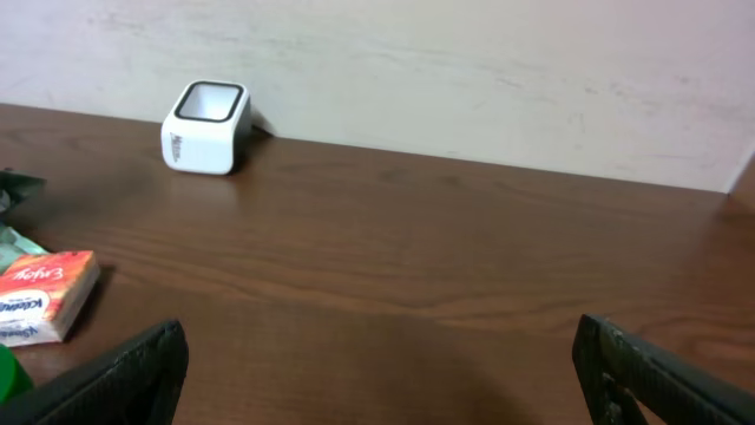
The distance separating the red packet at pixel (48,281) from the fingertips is 11.4 in.
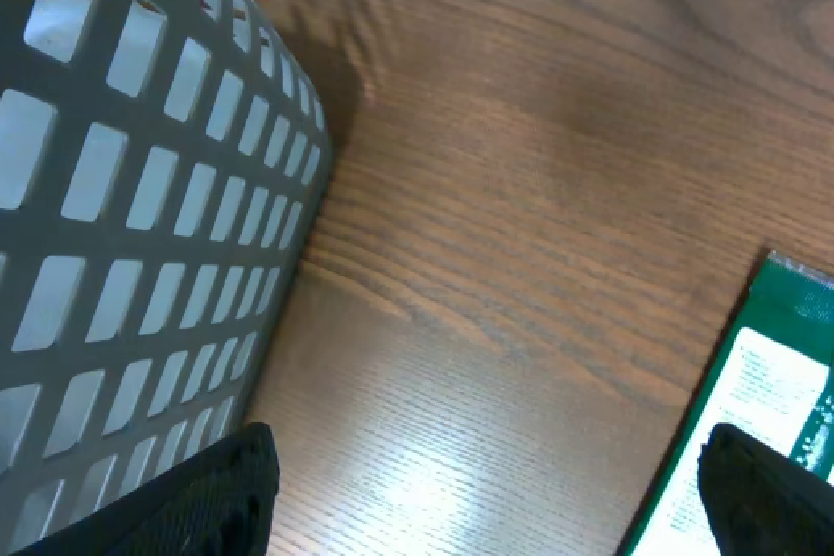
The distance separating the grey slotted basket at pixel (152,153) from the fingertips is 5.3 in.
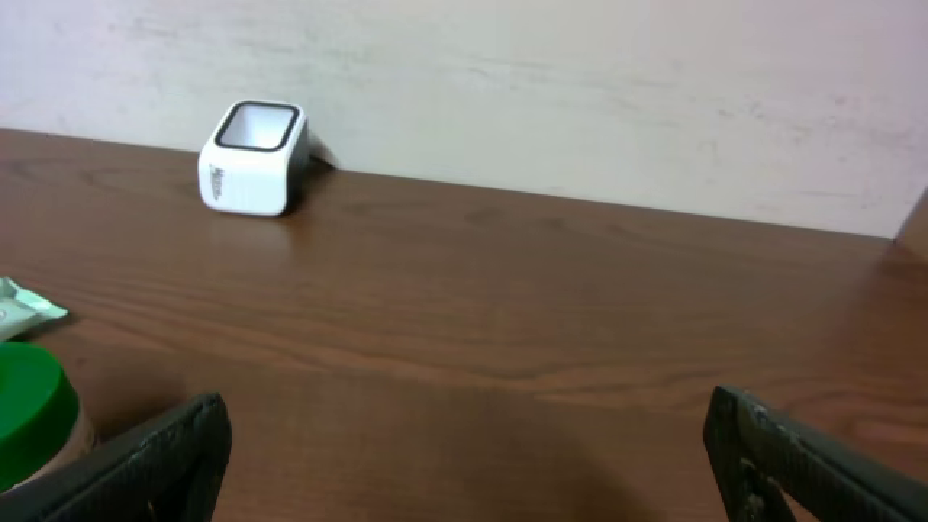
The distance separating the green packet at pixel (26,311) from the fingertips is 14.2 in.
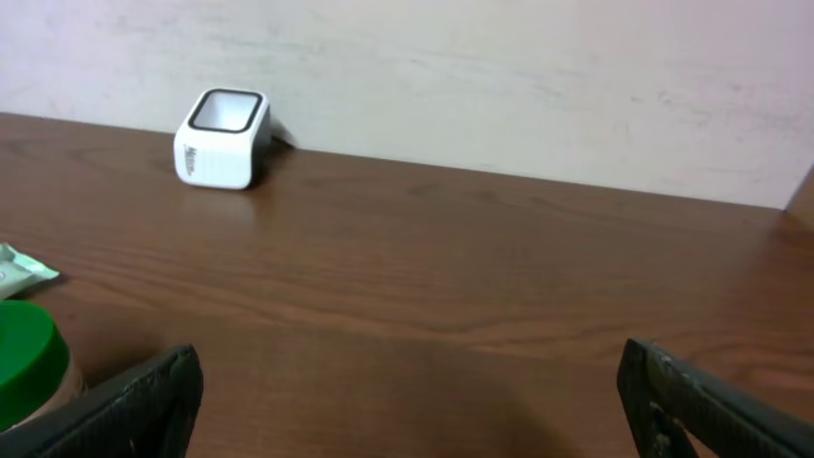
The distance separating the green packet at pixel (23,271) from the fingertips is 14.3 in.
